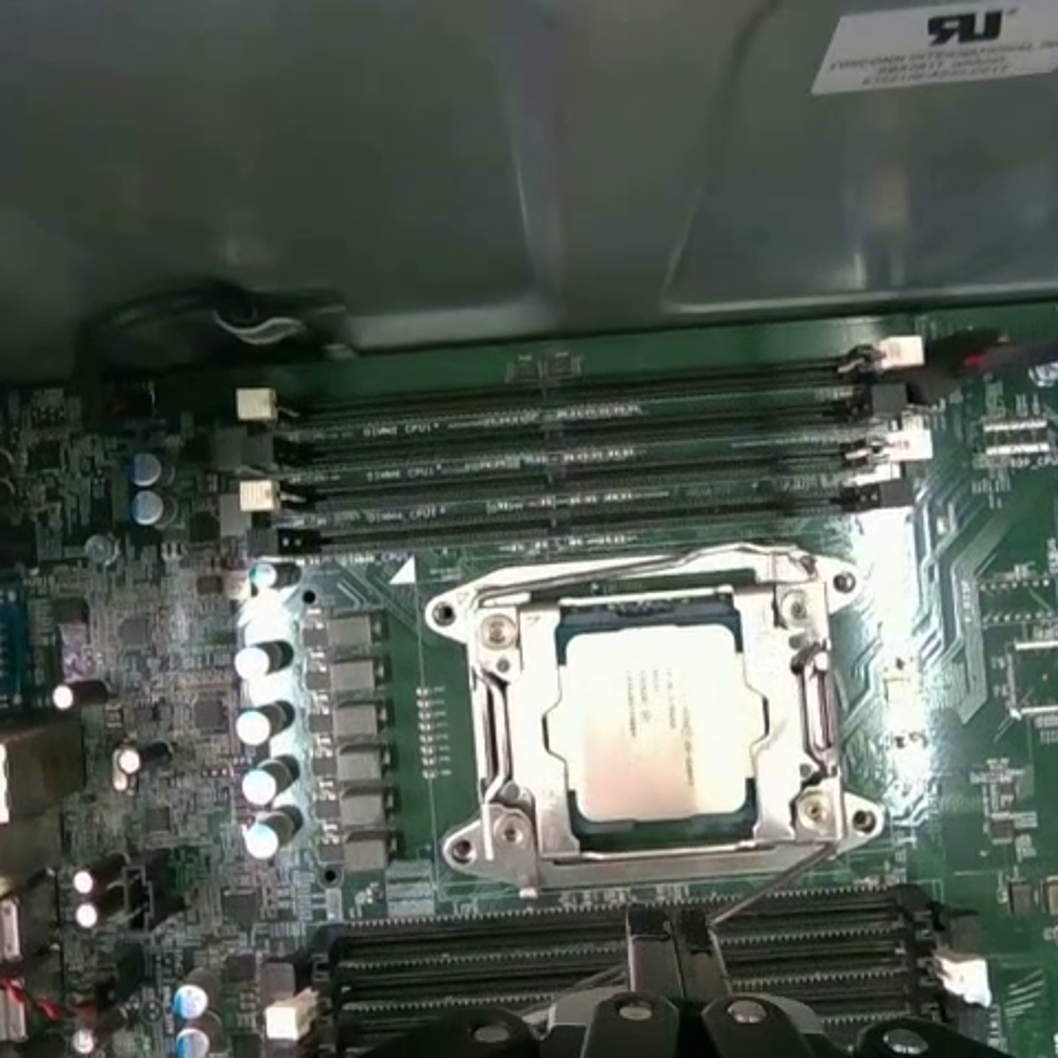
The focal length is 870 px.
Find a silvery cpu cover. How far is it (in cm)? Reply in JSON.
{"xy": [510, 739], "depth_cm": 20.1}
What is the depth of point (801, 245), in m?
0.167
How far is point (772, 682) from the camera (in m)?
0.199
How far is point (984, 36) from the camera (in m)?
0.099
